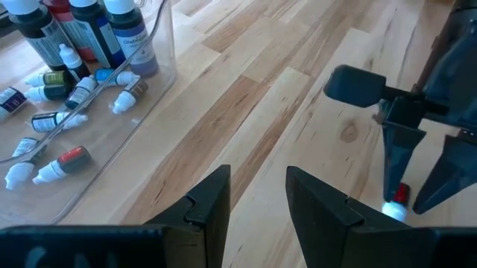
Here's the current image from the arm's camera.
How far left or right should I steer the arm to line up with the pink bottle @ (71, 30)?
200 mm left.
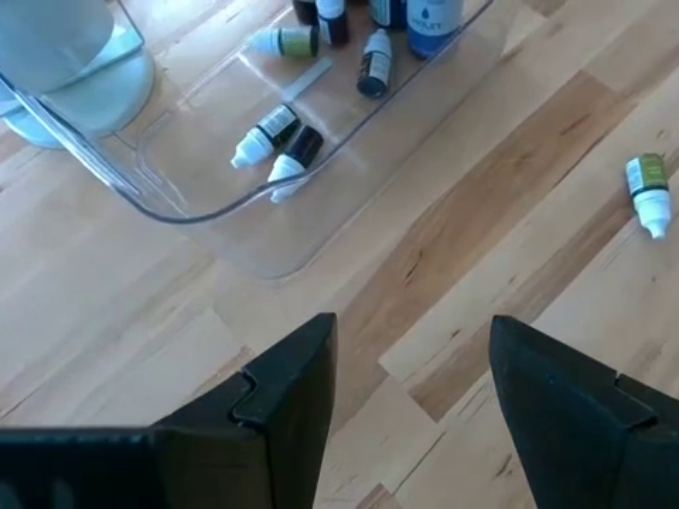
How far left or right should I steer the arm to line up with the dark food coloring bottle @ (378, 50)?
12 mm left.
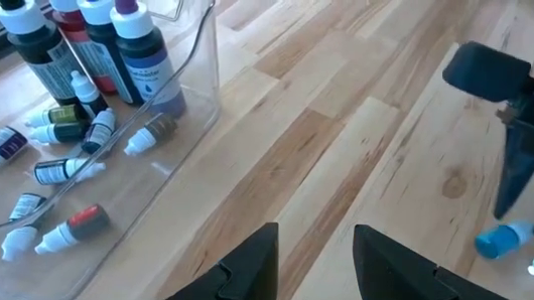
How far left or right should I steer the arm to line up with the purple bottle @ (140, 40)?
124 mm left.
